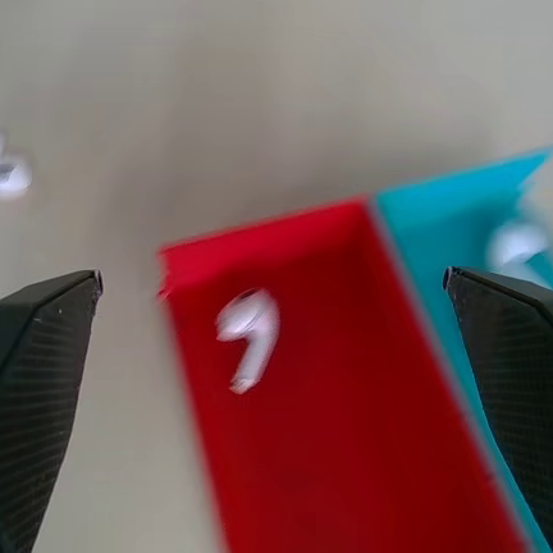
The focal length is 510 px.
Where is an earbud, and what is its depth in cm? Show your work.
Position in the image: (246, 324)
Endpoints: (247, 293), (247, 389)
Size in pixels = 389 - 293 = 96 px
Real size ~ 3.8 cm
Depth = focal length * real size / size in pixels = 510 * 3.8 / 96 = 20.2 cm
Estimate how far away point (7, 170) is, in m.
0.24
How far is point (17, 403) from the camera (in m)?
0.06
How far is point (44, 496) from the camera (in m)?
0.07
